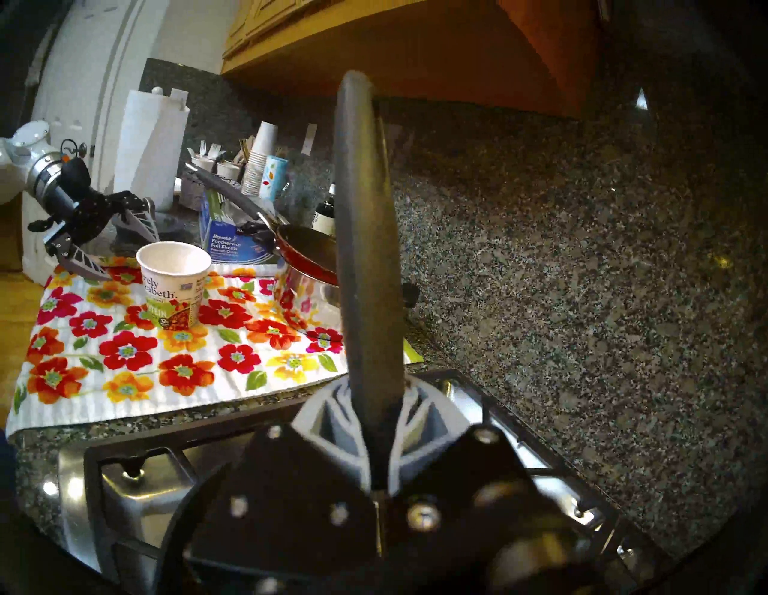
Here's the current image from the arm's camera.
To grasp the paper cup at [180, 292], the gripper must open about 7.1cm.
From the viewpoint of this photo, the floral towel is 26.7cm away.
